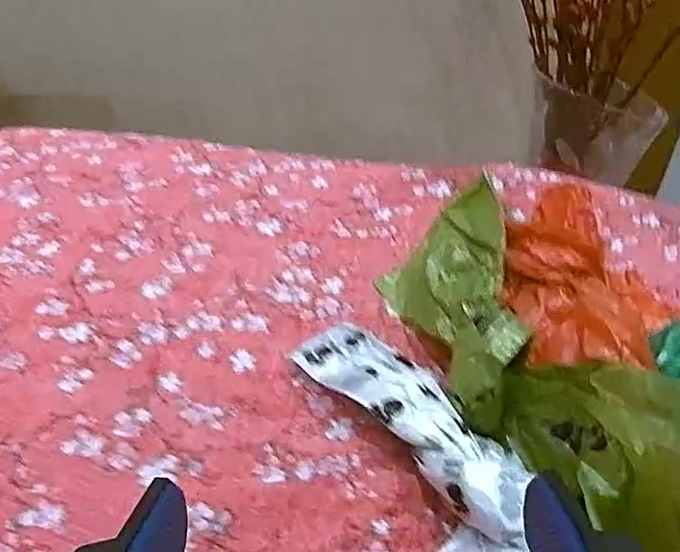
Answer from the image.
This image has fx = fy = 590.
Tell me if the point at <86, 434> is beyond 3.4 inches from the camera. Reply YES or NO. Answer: YES
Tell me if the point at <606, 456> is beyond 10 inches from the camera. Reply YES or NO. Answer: NO
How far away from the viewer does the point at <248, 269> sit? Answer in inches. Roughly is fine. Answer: 10 inches
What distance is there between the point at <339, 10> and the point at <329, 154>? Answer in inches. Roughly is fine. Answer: 9 inches
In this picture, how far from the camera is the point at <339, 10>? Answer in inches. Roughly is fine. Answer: 31 inches
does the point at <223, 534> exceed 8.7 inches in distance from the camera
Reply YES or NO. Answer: NO
